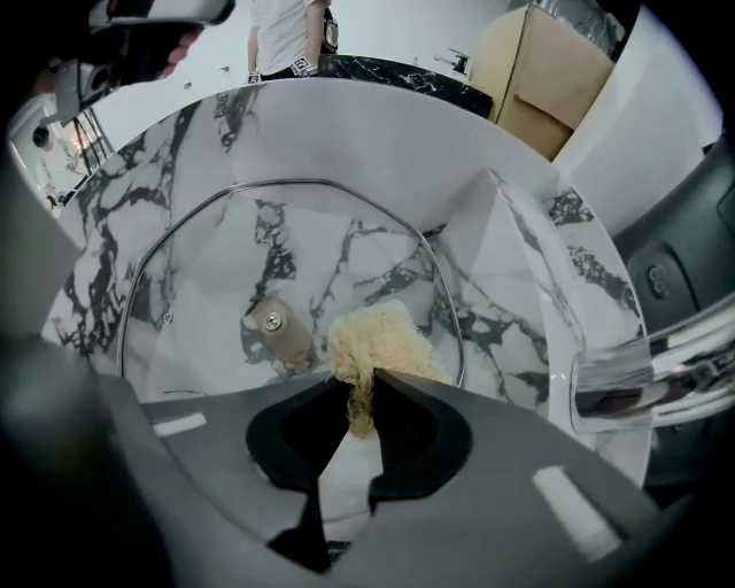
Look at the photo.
Query: I wonder if the surface at [495, 368] is further away from the camera than the surface at [253, 176]. Answer yes or no.
Result: no
Query: Looking at this photo, is the surface at [457, 211] or the surface at [436, 165] farther from where the picture was taken?
Result: the surface at [457, 211]
Query: Farther one, the surface at [338, 185] or the surface at [340, 225]?
Result: the surface at [340, 225]
Query: what's the real distance the surface at [436, 165] to the surface at [340, 225]
I need it in cm. Write numbers in words.
Result: fourteen centimetres
Query: Please report the distance between the lens and the surface at [448, 295]. I need it in cm. Write numbers in words.
Result: eighteen centimetres
